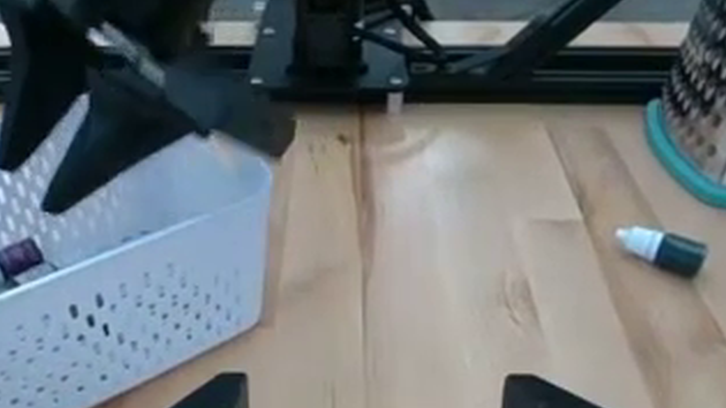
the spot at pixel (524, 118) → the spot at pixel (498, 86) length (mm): 35
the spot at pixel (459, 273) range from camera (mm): 424
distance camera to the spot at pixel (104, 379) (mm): 323
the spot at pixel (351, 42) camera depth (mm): 592
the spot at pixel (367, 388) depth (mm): 348
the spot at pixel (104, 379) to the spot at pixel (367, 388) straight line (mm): 121
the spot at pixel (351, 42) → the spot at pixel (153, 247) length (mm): 331
